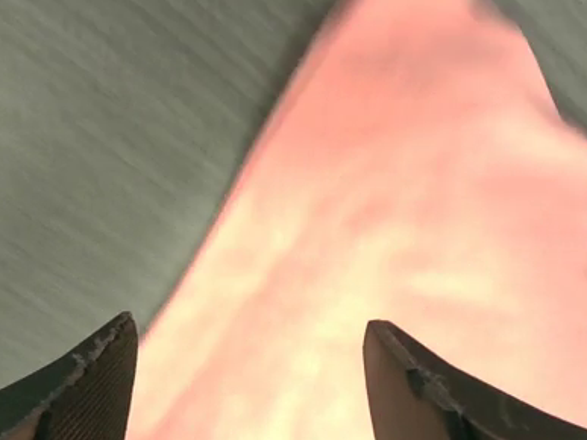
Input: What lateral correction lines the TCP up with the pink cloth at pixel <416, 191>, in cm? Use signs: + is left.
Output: -6.3
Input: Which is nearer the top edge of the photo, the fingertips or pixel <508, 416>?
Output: the fingertips
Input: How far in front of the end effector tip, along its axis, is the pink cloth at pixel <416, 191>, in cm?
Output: 8.9
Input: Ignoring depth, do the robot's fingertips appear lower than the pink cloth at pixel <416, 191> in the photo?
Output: yes
